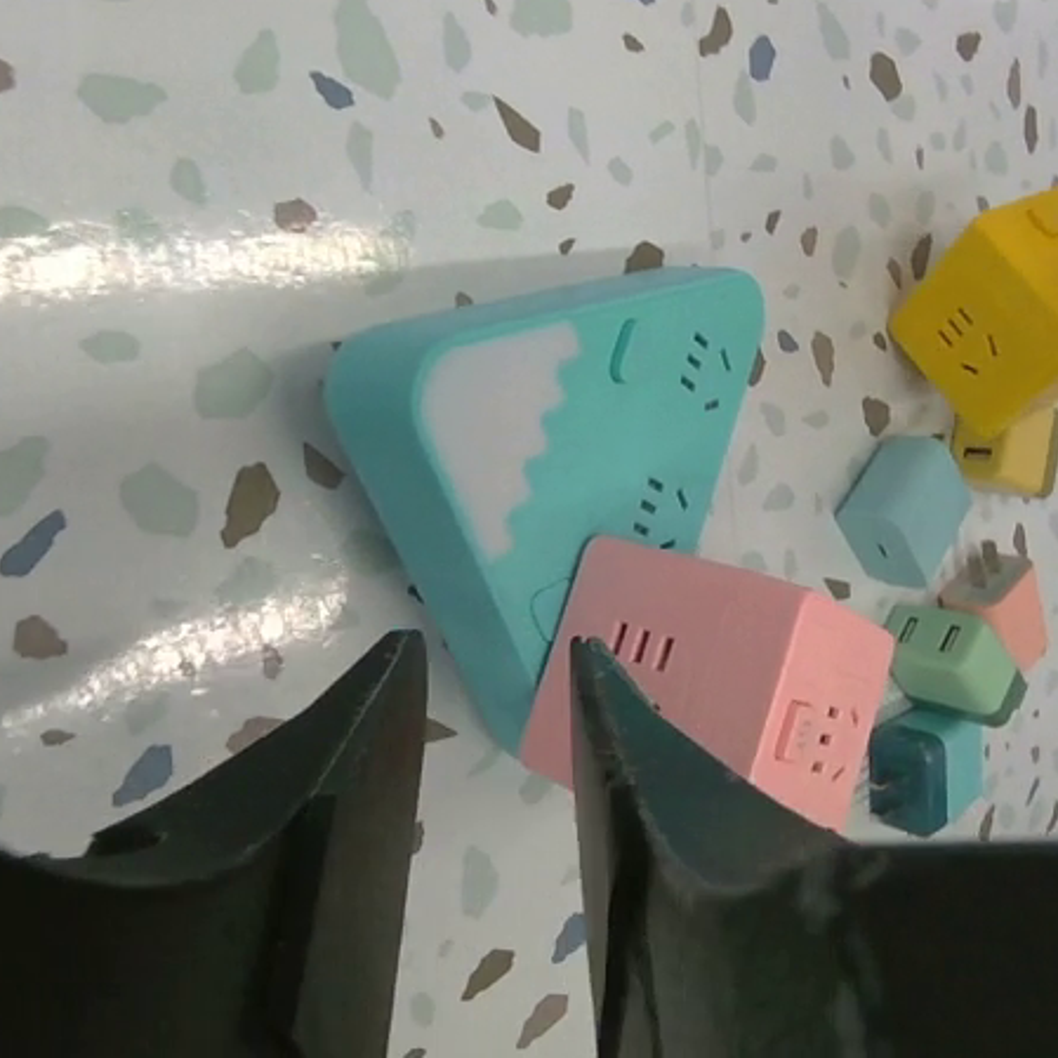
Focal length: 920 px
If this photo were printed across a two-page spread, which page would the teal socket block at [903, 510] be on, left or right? Right.
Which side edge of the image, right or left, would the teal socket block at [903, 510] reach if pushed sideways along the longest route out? Left.
